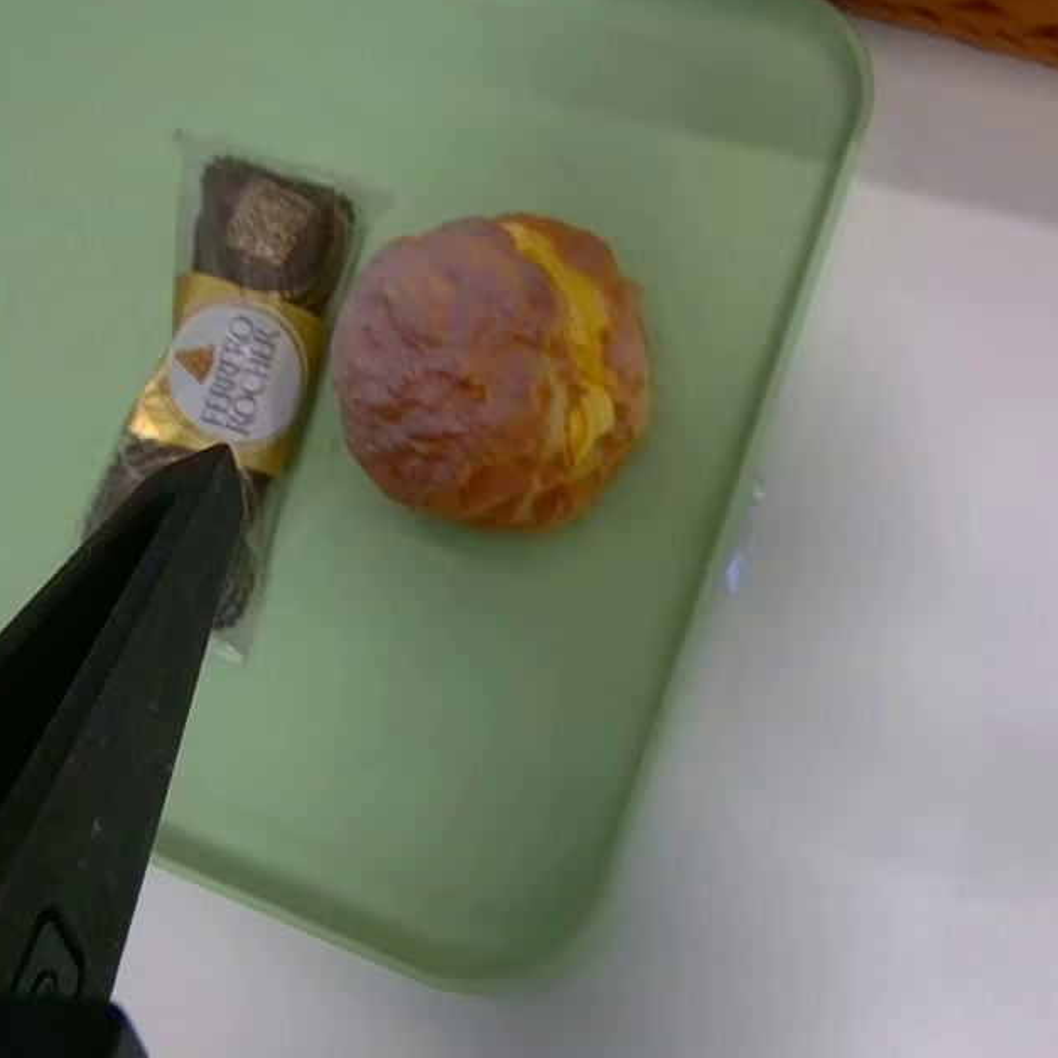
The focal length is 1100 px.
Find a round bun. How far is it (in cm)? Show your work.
Location: (486, 331)
Edge pixels: (333, 372), (650, 372)
Span in the image = 650 - 333 = 317 px
True span ≈ 7.2 cm
Distance from the camera = focal length * true span / span in the image = 1100 * 7.2 / 317 = 25.0 cm
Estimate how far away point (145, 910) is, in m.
0.279
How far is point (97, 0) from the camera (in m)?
0.337
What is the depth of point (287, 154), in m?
0.315
